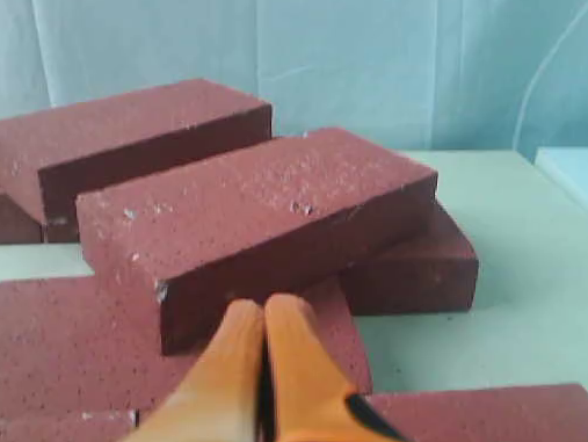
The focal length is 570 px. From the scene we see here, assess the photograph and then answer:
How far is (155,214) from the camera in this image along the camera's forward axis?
14.30 inches

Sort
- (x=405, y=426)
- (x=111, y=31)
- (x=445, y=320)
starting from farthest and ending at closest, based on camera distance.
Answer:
(x=111, y=31) → (x=445, y=320) → (x=405, y=426)

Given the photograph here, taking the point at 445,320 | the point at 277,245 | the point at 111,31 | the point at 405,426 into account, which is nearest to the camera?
the point at 405,426

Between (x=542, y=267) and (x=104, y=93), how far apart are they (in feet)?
1.607

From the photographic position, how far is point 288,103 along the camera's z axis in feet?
2.206

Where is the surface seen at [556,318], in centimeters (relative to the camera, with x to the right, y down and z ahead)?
(19.4, 7.2, 44.1)

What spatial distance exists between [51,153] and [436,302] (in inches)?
12.37

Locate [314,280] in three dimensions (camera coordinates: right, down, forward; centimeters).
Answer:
(1.4, 3.9, 38.4)

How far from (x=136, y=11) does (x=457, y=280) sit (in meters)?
0.436

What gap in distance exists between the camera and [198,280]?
31.7cm

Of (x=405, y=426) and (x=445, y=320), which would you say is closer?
(x=405, y=426)

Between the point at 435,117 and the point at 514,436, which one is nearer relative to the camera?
the point at 514,436

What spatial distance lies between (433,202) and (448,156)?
26.4 cm

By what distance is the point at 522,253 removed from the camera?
20.28 inches

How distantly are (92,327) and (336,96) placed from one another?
1.425 feet

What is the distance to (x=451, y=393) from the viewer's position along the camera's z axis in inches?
11.53

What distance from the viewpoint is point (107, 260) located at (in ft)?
1.170

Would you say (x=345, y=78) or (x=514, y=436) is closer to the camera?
(x=514, y=436)

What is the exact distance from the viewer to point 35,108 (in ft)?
2.137

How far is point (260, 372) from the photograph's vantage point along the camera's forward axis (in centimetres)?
9.4

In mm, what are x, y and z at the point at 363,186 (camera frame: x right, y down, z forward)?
(49, -25, 406)

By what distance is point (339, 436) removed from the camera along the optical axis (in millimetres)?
72

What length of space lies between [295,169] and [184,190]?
8.5cm
